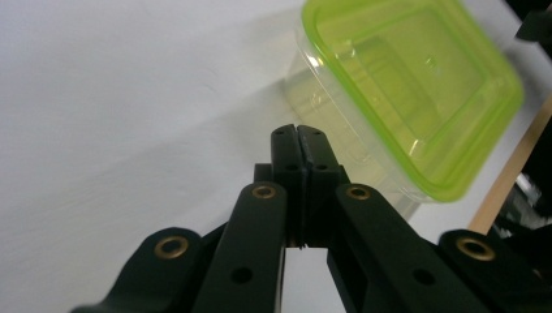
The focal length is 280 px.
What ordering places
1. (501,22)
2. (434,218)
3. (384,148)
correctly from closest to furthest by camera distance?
1. (384,148)
2. (434,218)
3. (501,22)

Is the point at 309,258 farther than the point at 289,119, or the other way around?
the point at 289,119

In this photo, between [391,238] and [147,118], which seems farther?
[147,118]

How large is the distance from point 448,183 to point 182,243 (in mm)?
114

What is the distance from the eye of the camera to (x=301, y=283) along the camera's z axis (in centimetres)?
12.9

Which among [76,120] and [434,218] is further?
[434,218]

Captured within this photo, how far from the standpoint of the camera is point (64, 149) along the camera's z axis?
0.108m

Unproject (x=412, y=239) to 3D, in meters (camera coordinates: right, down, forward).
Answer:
(0.029, 0.018, 0.060)

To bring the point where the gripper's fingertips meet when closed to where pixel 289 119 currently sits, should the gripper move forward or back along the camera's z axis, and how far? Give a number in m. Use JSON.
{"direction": "forward", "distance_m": 0.052}

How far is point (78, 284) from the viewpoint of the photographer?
0.096 metres

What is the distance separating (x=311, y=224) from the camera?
0.281 feet

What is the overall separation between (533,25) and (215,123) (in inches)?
10.35

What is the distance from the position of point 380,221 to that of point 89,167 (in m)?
0.107

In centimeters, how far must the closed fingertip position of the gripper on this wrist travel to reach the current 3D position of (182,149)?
5.1

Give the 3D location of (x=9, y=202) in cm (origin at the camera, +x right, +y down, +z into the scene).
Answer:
(-9.1, 1.6, 9.6)

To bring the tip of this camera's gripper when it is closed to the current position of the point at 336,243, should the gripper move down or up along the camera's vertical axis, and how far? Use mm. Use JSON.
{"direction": "down", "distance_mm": 30}

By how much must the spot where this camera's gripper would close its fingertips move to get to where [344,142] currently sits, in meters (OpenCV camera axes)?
(0.037, -0.004, 0.064)

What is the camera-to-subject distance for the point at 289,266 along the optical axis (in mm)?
129

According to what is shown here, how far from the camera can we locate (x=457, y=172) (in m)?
0.130

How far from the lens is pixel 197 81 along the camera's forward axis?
5.62 inches

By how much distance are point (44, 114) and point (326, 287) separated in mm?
141

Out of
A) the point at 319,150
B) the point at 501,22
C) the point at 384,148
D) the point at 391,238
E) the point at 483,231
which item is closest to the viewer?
the point at 391,238

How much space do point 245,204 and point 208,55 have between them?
0.107 meters

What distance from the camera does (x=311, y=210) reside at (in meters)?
0.084

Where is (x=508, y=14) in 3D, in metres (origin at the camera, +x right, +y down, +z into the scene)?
(0.315, -0.192, 0.381)

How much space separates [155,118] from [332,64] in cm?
8.1

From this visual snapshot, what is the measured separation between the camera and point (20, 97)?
0.355 ft
